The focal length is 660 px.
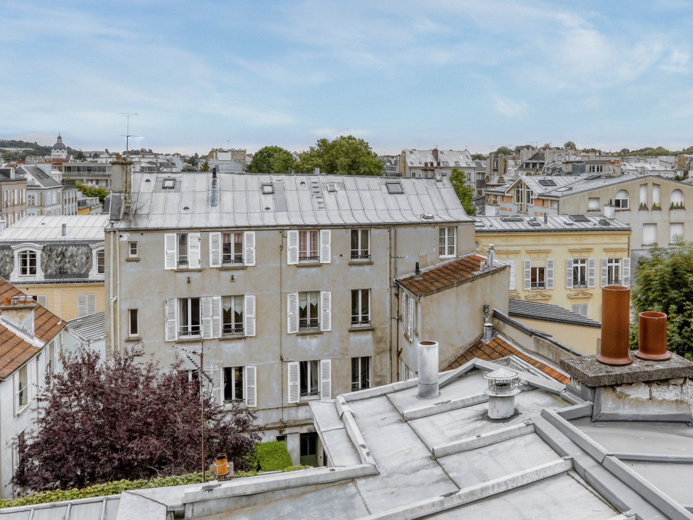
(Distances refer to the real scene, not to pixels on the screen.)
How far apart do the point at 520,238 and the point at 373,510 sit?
79.4 feet

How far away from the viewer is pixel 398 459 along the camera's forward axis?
6.82 m

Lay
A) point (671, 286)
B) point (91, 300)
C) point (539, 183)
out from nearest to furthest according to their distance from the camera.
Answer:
1. point (671, 286)
2. point (91, 300)
3. point (539, 183)

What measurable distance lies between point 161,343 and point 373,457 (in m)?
18.6

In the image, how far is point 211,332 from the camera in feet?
81.0

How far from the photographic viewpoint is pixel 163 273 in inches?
958

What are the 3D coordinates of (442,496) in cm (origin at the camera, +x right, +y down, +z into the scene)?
(78, 182, 532)

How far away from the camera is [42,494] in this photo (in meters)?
14.3

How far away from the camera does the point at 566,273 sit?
2860cm

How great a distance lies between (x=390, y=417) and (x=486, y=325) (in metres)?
9.69

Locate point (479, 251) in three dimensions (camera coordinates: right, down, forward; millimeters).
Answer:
(5554, -339, 27163)

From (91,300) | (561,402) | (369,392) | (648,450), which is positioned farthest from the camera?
(91,300)

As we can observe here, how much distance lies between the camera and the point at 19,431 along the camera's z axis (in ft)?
61.6

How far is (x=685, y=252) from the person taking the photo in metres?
23.5

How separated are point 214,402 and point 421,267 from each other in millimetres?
8670

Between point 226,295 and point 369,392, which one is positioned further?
point 226,295

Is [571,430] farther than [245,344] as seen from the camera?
No

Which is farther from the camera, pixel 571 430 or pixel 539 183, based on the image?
pixel 539 183

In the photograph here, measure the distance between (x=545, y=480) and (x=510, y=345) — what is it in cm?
1092

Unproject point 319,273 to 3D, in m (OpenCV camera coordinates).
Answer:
(-0.88, 0.42, 25.19)

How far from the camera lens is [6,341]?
19.1 metres

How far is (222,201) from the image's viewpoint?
84.3 ft

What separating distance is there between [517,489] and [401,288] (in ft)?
59.0
